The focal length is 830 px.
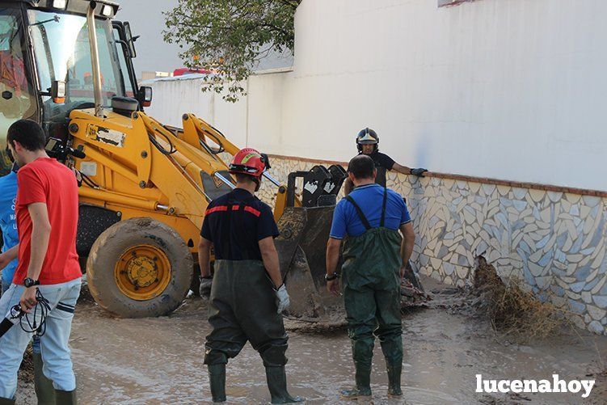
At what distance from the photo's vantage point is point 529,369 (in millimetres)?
6992

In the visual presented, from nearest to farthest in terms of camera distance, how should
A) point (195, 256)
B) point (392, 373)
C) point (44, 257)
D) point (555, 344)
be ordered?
point (44, 257)
point (392, 373)
point (555, 344)
point (195, 256)

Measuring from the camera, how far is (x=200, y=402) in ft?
20.0

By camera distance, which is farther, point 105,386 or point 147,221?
point 147,221

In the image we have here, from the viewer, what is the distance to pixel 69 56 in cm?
898

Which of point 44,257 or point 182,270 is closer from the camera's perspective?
point 44,257

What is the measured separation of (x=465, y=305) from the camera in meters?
8.69

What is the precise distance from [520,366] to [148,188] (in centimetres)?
417

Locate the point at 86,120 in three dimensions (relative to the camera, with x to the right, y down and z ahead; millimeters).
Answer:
(-2321, -880, 8906)

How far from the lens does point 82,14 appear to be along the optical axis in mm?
9242

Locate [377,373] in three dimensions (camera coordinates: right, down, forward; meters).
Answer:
(0.61, 1.41, 6.91)

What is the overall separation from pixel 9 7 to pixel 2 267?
412cm

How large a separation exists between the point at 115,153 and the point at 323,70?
17.4 feet

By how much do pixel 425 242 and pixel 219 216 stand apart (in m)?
4.98

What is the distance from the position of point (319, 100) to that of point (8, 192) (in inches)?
330

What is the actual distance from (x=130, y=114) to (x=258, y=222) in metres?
4.08

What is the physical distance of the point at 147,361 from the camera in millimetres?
7094

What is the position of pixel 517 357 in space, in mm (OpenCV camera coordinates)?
(1866, 1352, 7270)

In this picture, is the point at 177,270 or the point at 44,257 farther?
the point at 177,270

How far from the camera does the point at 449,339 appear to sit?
25.8 ft

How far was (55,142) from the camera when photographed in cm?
875

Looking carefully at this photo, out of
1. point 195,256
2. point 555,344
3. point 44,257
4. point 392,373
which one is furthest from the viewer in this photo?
point 195,256

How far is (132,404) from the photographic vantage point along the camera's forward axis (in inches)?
238
